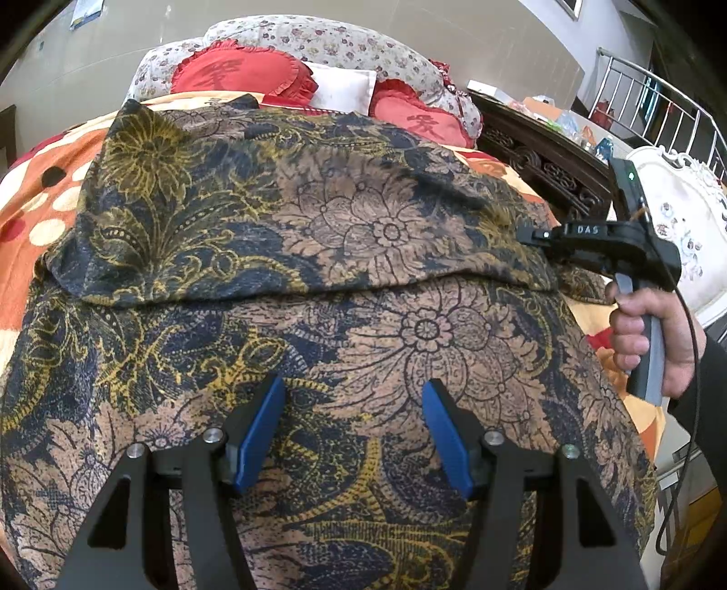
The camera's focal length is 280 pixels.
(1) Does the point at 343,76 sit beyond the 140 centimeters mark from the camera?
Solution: No
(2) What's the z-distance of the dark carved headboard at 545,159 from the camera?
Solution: About 81.5 centimeters
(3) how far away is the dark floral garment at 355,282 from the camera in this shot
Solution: About 15.7 centimeters
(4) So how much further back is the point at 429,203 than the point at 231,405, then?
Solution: About 13.3 centimeters
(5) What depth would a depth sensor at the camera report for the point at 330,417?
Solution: About 10.5 centimeters
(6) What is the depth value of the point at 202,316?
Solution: About 12.0 centimeters
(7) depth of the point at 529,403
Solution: About 13.2 centimeters
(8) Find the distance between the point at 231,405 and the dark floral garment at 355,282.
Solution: About 9.4 centimeters
